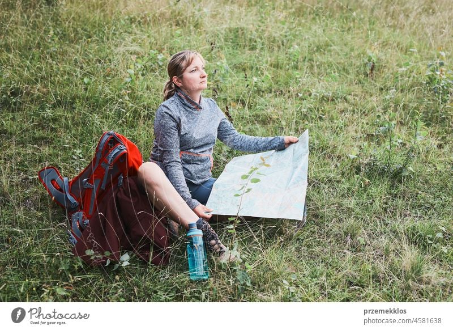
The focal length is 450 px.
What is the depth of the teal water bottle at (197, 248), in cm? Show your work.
Edge pixels: (193, 223), (199, 280)
Physical size ≈ 33.4 cm
Size in pixels = √((199 − 193)² + (280 − 223)²) = 57 px
Distance from the camera = focal length × physical size / size in pixels = 450 × 33.4 / 57 = 263.7 cm
